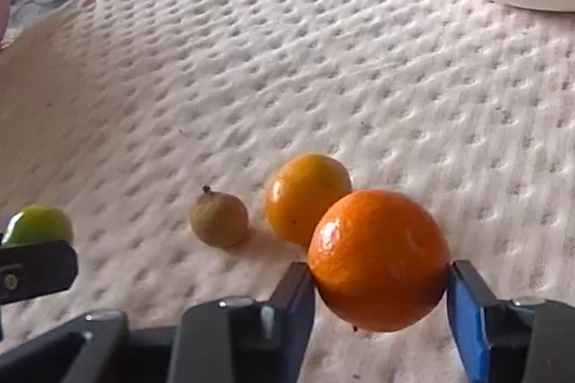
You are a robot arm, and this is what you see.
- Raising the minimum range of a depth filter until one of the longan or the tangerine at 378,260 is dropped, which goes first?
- The tangerine
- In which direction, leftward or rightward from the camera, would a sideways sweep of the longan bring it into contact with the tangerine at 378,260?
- Rightward
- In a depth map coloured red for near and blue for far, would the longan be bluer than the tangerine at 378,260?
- Yes
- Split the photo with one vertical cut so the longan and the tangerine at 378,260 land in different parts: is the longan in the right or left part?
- Left
